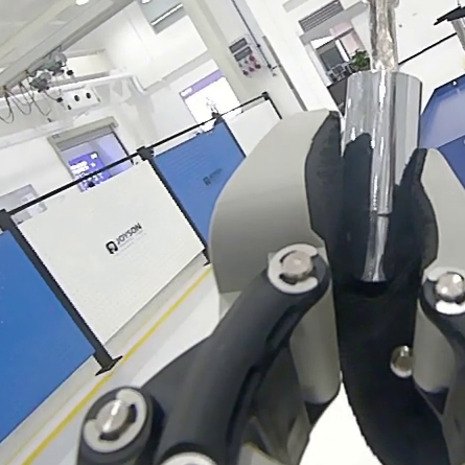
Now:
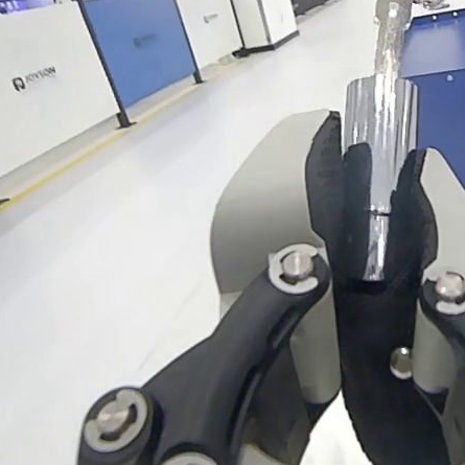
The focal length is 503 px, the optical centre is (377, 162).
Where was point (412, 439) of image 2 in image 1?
on the gripper
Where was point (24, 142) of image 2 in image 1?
[126, 300]
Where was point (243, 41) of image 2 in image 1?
hidden
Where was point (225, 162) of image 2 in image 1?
hidden
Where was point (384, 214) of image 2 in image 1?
moved
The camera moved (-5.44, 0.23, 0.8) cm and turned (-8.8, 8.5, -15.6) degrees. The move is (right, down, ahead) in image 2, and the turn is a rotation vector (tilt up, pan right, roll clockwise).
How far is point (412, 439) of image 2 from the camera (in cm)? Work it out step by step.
Same point in image 1: it moves with the camera, so can't triangulate
Depth ≈ 10.7 cm
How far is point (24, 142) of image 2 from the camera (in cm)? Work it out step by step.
Same point in image 1: (126, 300)
Lens distortion: too large to triangulate
Depth ≈ 325.8 cm
